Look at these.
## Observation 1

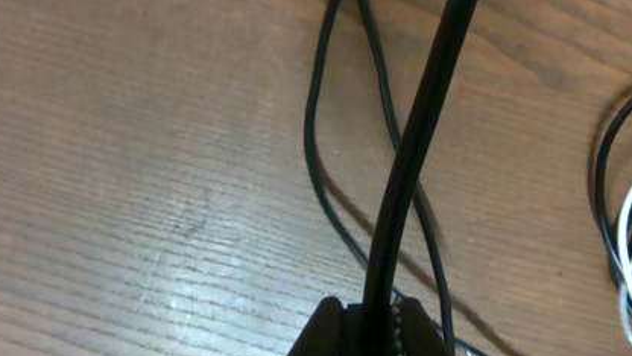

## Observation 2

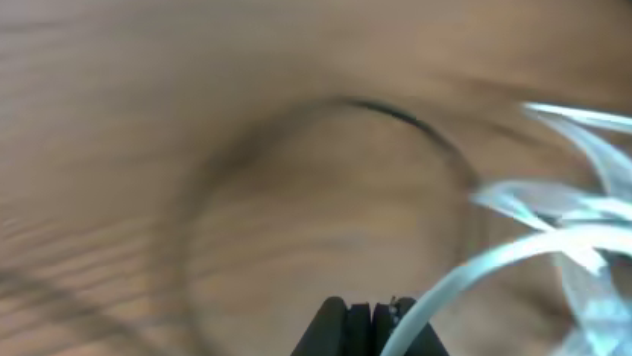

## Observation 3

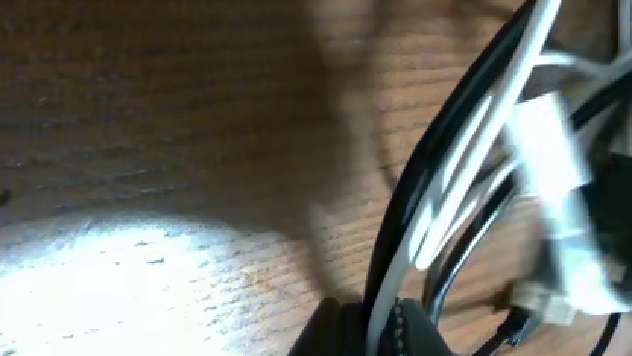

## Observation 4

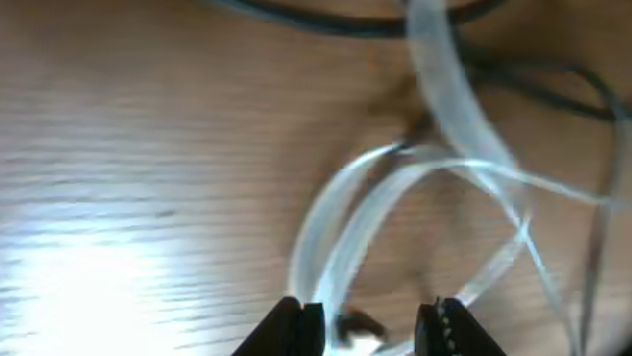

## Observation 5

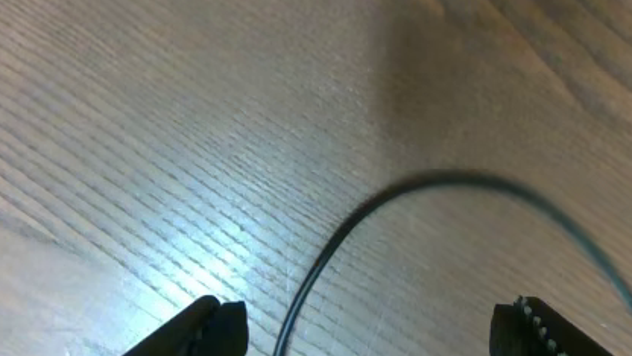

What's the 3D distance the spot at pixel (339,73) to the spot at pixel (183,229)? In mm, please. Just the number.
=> 101
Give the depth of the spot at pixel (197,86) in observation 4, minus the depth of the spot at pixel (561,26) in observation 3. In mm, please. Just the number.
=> 40
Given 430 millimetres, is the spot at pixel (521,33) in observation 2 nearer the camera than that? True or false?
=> true
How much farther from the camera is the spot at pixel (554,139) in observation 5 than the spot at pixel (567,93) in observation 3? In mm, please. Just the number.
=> 92
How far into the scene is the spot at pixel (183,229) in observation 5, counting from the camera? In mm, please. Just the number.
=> 236
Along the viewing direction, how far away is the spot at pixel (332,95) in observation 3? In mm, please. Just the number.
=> 94
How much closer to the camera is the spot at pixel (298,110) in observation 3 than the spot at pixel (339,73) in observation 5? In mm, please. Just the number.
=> 130
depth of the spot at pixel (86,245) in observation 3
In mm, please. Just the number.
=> 87
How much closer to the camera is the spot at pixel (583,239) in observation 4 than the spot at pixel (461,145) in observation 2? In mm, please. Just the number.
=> 44
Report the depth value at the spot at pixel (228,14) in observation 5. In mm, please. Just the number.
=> 222
